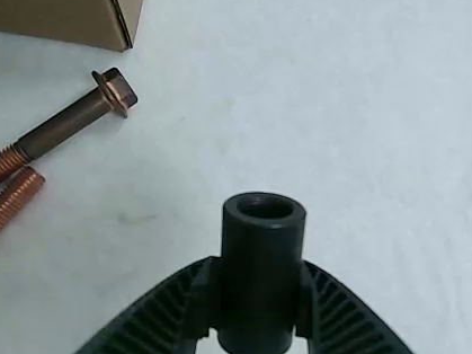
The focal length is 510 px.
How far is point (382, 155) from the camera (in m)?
0.208
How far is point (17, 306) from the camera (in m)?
0.185
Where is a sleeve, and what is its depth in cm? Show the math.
Pixel: (261, 237)
Edges: (219, 274), (297, 278)
Size in the image = √((297 − 219)² + (278 − 274)²) = 78 px
True size ≈ 1.9 cm
Depth = focal length × true size / size in the image = 510 × 1.9 / 78 = 12.4 cm
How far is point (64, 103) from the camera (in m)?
0.203
